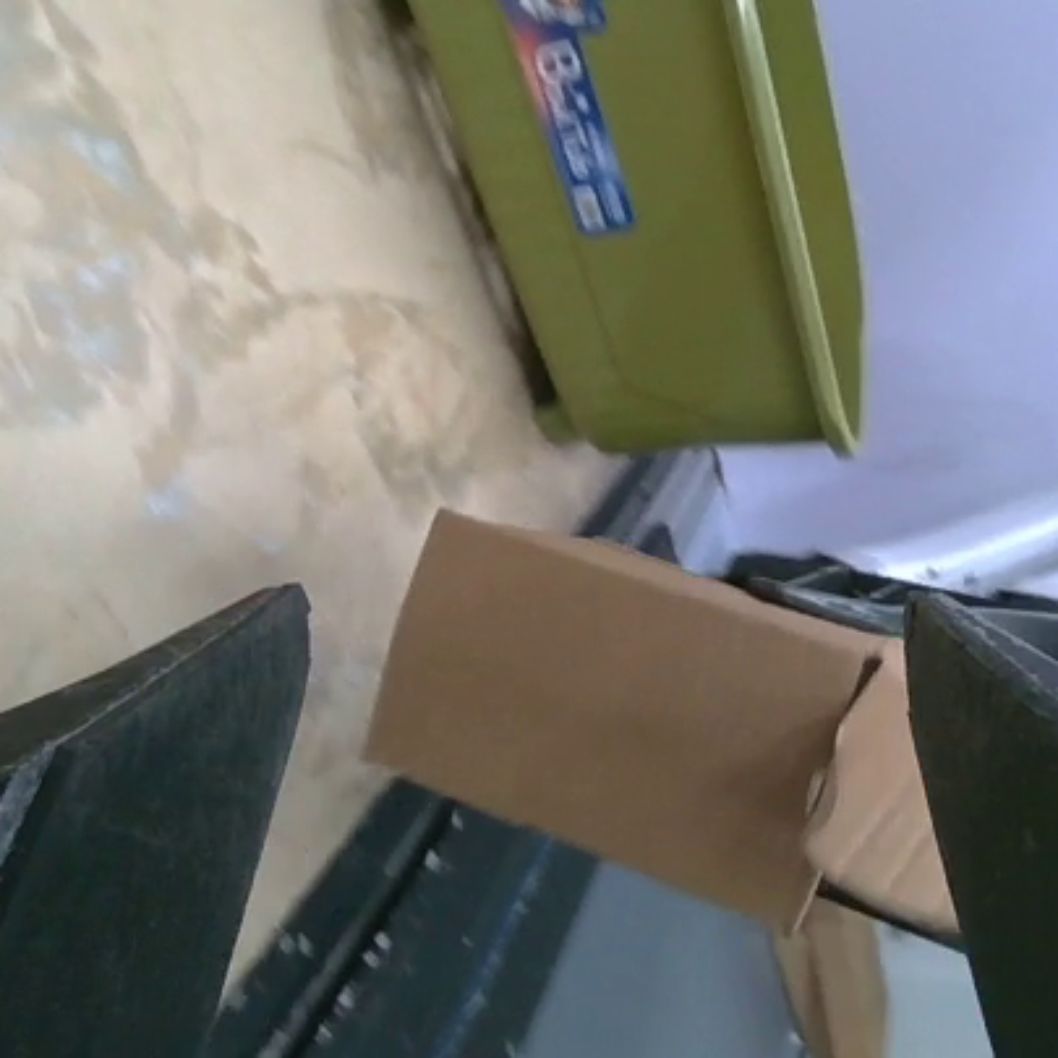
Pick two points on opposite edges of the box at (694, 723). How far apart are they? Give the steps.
Actual size ≈ 6.1 cm
Opposite edges: (643, 871), (741, 593)
Size in the image = √((741 − 643)² + (871 − 593)²) = 295 px
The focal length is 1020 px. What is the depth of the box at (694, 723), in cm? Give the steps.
Distance = focal length × actual size / size in the image = 1020 × 6.1 / 295 = 21.1 cm
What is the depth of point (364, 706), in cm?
38.0
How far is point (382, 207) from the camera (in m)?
0.437
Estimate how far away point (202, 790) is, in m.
0.112
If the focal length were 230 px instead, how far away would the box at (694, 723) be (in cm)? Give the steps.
Distance = focal length × actual size / size in the image = 230 × 6.1 / 295 = 4.8 cm
